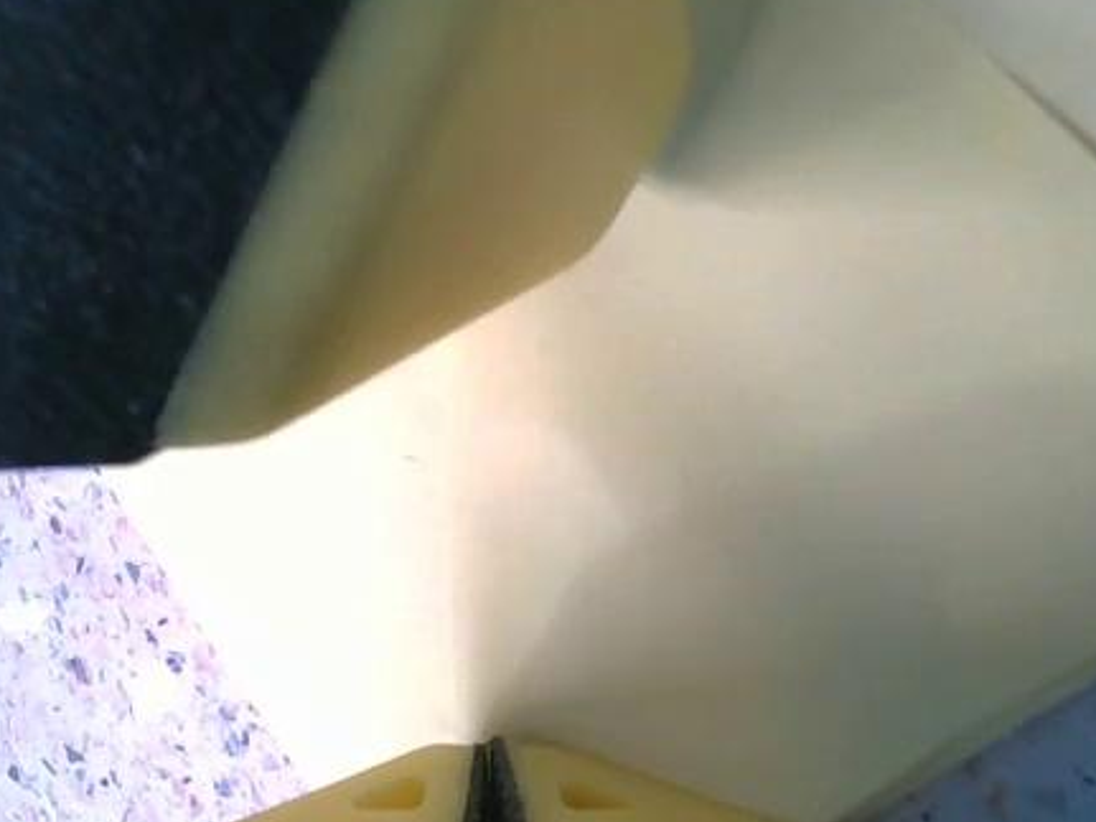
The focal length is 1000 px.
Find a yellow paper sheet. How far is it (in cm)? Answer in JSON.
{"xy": [888, 426], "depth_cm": 7.1}
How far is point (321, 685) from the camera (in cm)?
10.8
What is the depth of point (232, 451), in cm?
11.0
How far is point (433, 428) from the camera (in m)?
0.094
